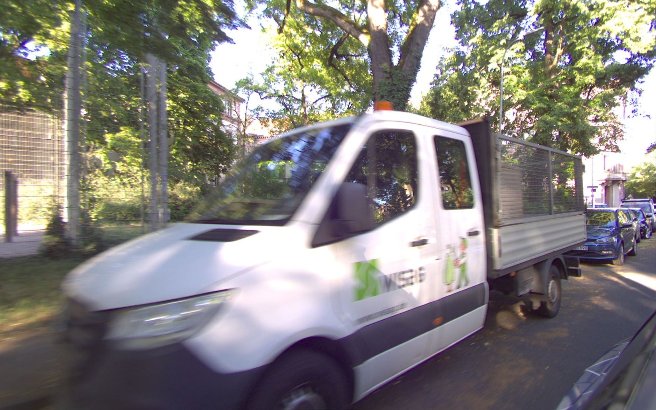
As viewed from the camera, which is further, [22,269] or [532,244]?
[22,269]

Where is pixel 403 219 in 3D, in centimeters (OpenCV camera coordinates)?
(59, 13, 251)

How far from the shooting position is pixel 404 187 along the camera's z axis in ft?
8.77

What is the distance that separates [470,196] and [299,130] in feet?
6.03

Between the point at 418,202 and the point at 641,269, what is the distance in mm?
8396

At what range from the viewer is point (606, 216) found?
33.7ft

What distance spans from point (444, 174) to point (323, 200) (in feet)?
4.44

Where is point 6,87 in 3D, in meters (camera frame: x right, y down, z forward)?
(-5.66, -1.94, 6.05)

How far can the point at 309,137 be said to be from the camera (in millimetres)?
2618

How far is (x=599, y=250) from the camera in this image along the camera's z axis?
27.8ft

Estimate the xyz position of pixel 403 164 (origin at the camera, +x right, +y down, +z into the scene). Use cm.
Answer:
(70, -31, 299)

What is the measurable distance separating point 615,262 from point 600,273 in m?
2.03

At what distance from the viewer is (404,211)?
249 centimetres

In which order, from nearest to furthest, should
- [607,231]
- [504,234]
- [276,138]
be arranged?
1. [276,138]
2. [504,234]
3. [607,231]

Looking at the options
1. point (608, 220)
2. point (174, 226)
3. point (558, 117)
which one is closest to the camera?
point (174, 226)

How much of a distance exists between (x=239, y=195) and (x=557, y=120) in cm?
1720

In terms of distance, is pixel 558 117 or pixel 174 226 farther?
pixel 558 117

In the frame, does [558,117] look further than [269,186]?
Yes

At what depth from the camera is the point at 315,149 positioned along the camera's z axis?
7.57 feet

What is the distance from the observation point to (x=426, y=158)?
283cm

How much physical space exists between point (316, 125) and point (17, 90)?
671 cm

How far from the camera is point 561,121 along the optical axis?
15.4 m

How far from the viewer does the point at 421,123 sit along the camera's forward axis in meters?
2.84
